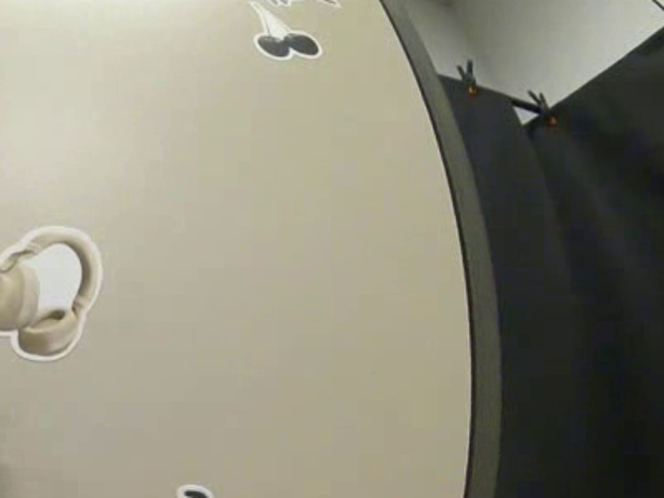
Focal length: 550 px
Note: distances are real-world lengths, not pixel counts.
The vector from the spot at pixel column 125, row 482 to the spot at pixel column 338, row 417 has a length of 3.6 inches.
The distance from the spot at pixel column 336, row 343 to the spot at pixel column 64, row 185 is 5.5 inches.
From the lens, the spot at pixel column 125, row 482 is about 6.6 inches away.
distance from the spot at pixel column 205, row 252 to the spot at pixel column 112, row 302 is roughly 1.8 inches
Along the camera's viewing axis, the spot at pixel column 338, row 417 is 8.2 inches out.
Behind the spot at pixel column 112, row 302, at a greater camera distance, sits the spot at pixel column 65, row 50, by 2.0 inches.
Relative to the camera, the spot at pixel column 336, row 343 sits at a depth of 8.7 inches.
The estimated depth of the spot at pixel column 205, row 252 from the camera is 8.5 inches.
